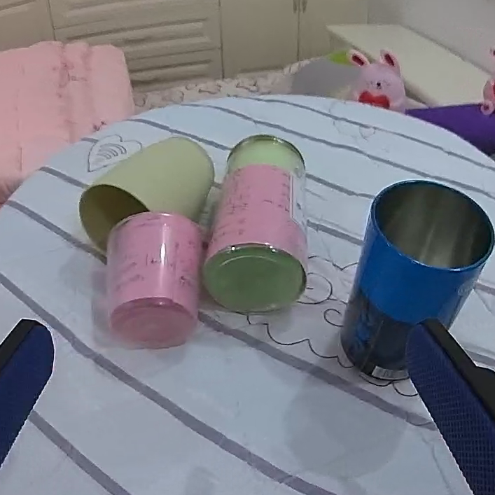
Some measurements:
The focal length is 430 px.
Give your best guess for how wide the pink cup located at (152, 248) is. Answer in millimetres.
Around 57 millimetres across.

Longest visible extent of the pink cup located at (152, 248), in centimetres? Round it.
It's 9 centimetres long.

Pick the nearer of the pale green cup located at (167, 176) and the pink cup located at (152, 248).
the pink cup

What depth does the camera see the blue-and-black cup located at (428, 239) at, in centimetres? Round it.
23 centimetres from the camera.

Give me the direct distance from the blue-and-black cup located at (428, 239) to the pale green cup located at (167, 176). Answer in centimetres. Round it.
They're about 19 centimetres apart.

